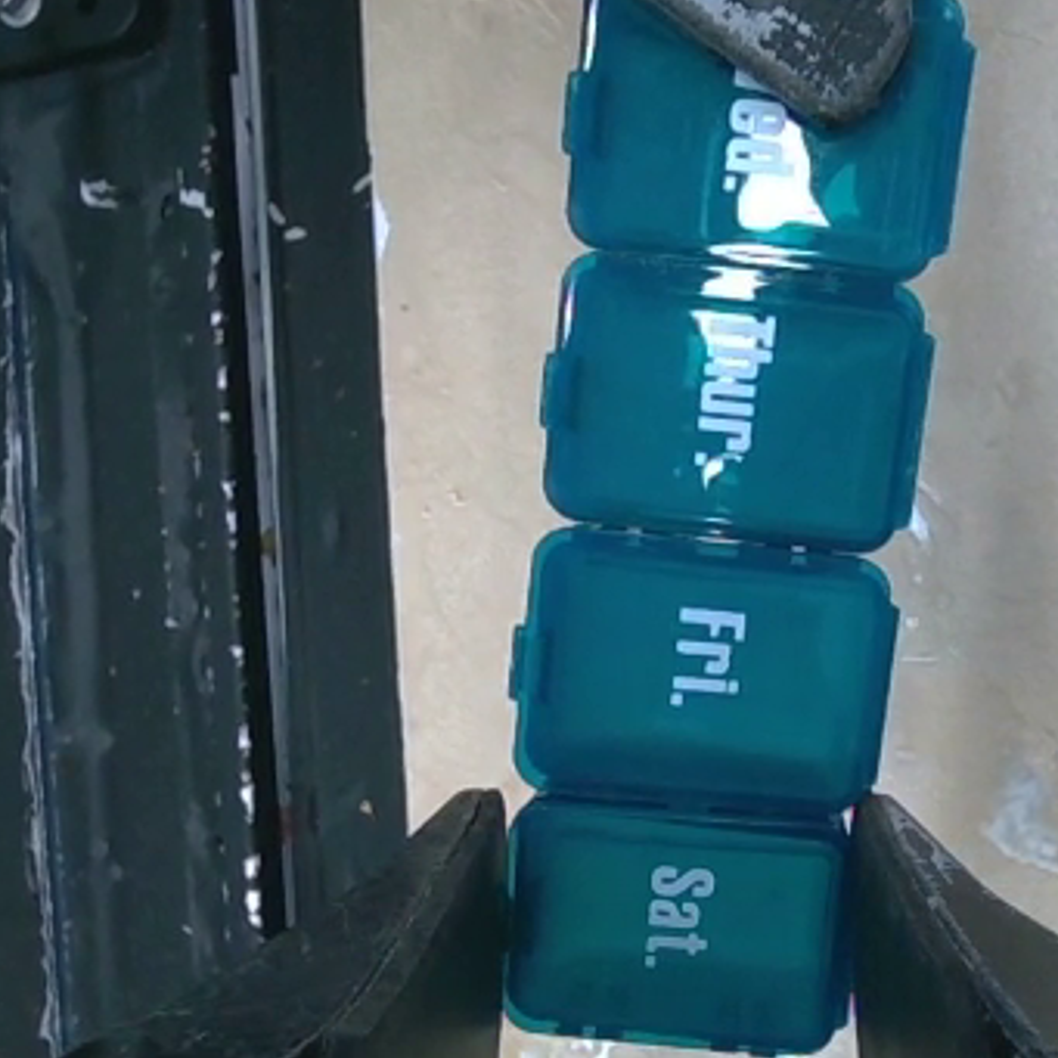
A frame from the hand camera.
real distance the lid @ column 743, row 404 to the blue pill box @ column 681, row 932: 5.6 cm
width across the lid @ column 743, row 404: 2.6 cm
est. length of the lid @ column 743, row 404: 4.0 cm
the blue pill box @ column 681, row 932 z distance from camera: 13.2 cm
